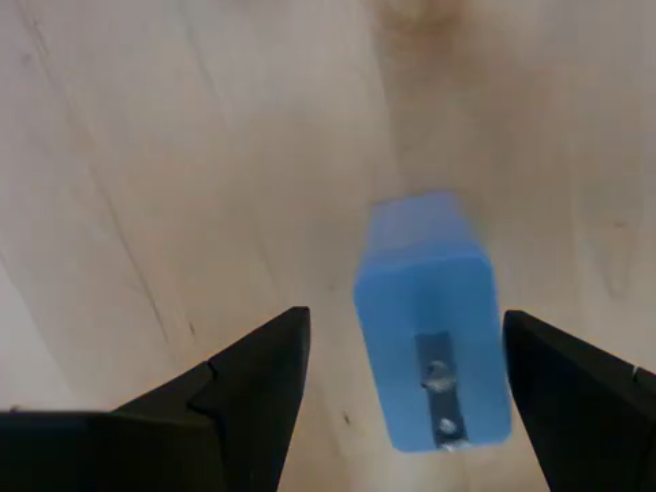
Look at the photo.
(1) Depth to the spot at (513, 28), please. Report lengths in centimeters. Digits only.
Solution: 11
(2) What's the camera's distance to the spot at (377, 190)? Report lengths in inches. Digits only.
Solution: 5
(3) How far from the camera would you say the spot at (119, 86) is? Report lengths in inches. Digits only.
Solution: 5
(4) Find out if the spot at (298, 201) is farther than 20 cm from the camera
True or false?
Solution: false
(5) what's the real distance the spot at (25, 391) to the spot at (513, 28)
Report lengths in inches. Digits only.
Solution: 8
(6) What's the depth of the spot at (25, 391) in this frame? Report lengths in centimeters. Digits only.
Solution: 18
